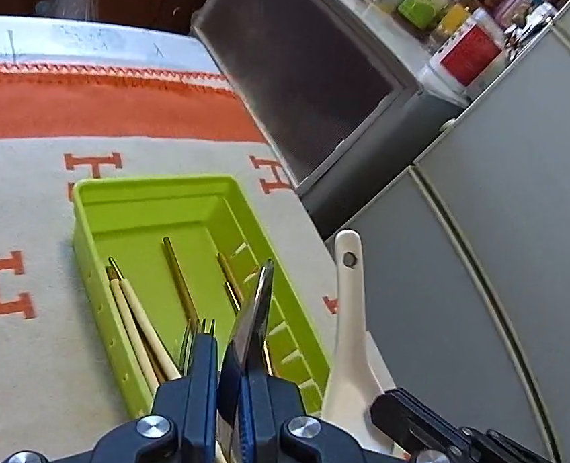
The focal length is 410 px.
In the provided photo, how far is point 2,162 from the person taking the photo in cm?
23.3

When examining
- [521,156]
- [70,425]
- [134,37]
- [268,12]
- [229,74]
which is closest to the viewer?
[70,425]

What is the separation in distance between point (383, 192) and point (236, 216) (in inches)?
17.45

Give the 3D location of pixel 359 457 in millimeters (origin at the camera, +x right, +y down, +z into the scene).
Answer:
(16, 43, 71)

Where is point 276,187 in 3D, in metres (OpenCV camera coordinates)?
(-0.007, -0.041, 0.384)

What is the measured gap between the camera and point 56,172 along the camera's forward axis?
0.255 metres

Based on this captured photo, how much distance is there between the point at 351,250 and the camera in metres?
0.192

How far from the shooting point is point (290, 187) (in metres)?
0.396

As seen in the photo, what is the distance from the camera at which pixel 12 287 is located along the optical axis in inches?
7.73

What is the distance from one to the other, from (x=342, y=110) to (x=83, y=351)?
60.5 cm

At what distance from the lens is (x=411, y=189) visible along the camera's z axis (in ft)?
2.095

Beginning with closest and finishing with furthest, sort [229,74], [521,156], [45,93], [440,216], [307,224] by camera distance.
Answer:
[45,93], [307,224], [521,156], [440,216], [229,74]

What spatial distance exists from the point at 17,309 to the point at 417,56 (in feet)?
2.372

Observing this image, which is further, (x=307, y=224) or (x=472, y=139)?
(x=472, y=139)

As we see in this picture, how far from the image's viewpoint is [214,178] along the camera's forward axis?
27.5cm

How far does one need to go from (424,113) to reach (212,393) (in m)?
0.635

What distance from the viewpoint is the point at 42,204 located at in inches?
9.29

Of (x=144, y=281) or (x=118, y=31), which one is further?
(x=118, y=31)

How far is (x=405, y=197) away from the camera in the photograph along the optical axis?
0.646 metres

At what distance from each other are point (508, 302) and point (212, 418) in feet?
1.901

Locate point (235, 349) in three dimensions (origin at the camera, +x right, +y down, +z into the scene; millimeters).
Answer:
(-13, 32, 108)

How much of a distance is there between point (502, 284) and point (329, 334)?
1.204 feet
